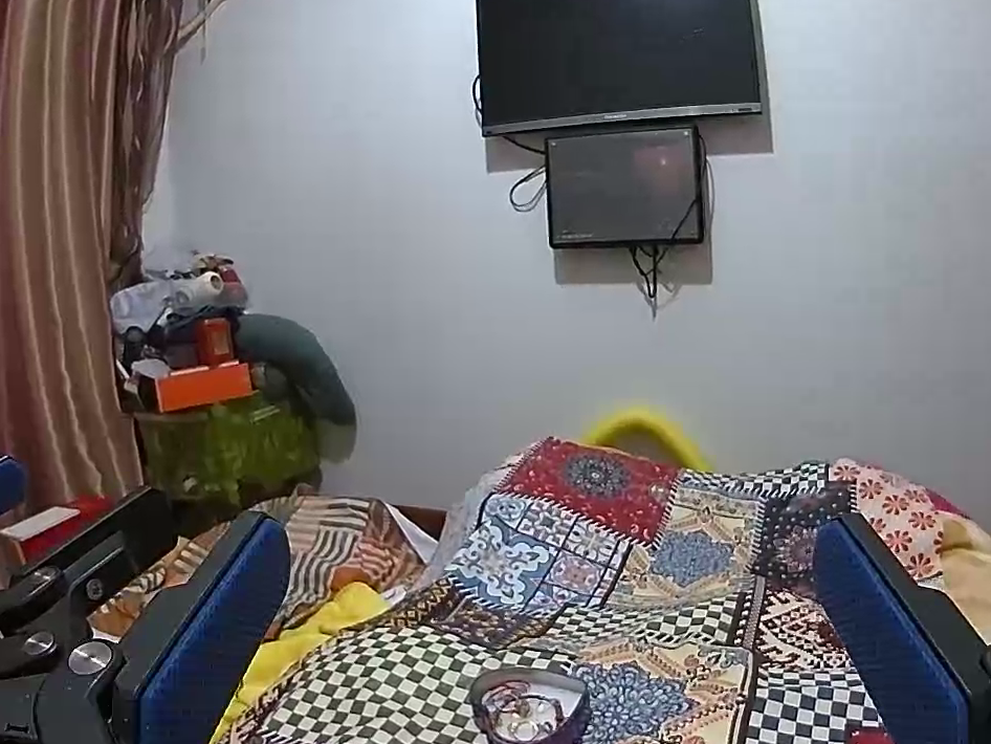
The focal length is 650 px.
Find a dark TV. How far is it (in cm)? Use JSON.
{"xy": [618, 45], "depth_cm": 150.9}
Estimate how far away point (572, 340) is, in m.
1.751
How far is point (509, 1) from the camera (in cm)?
157.7
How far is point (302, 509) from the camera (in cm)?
133.0
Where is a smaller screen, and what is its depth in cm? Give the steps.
Pixel: (625, 188)
Opposite edges: (548, 191), (700, 184)
Apparent size = √((700 − 548)² + (191 − 184)²) = 152 px
True size ≈ 38.2 cm
Depth = focal length × true size / apparent size = 650 × 38.2 / 152 = 163.4 cm
